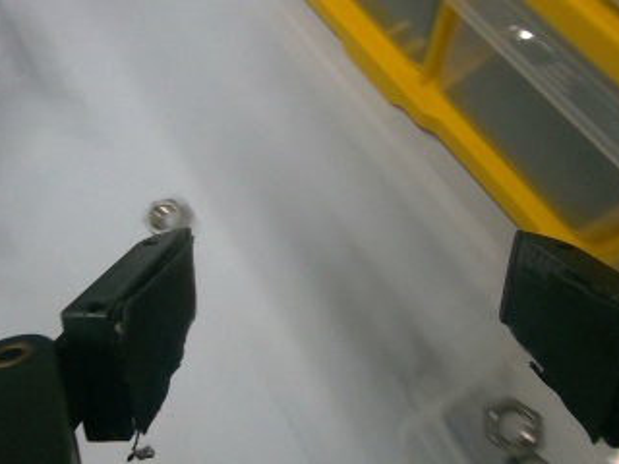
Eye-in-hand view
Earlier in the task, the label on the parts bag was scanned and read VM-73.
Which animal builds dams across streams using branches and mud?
Beavers build dams across streams.
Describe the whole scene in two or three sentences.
Two dark gripper fingers reach in from the left and right over a pale, slightly blurry surface. A small metal nut lies near the left finger, and a case with a yellow frame and clear panels is at the top right. At the bottom right, part of a clear container is visible with another hex nut in it.
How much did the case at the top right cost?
Can't tell from the photo.
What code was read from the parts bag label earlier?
The parts bag label read VM-73.
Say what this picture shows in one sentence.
A gripper with two dark fingers is over a white surface with a metal nut on it, near a yellow-framed case and a clear container holding another nut.
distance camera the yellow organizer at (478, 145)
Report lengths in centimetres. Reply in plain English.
The yellow organizer at (478, 145) sits about 22.2 cm away.
